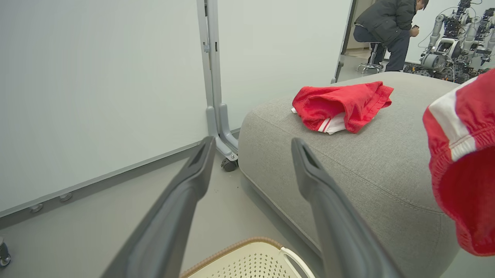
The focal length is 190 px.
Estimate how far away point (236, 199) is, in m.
0.70
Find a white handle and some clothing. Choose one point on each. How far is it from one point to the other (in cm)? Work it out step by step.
White handle: at (286, 252), depth ≈ 38.4 cm
Clothing: at (320, 103), depth ≈ 42.9 cm
Offset in the image plane ≈ 32.4 cm
Depth offset = 42.9 − 38.4 = 4.5 cm
Total distance = √(offset in the image plane² + depth offset²) = √(32.4² + 4.5²) = 32.7 cm
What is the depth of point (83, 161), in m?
0.63
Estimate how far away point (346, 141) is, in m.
0.41
